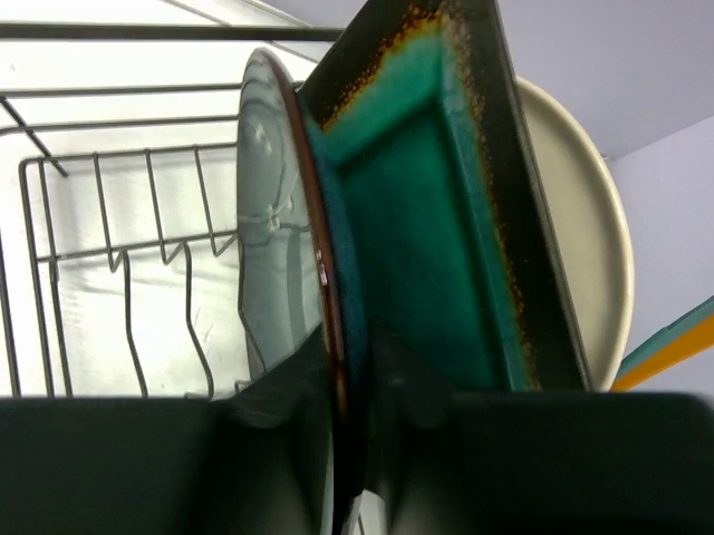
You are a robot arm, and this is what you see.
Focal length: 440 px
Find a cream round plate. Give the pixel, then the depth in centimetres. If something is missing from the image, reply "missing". x=586, y=234, 17cm
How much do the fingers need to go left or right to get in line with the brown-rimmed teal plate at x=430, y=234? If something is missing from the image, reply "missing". right 3cm
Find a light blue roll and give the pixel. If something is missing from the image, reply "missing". missing
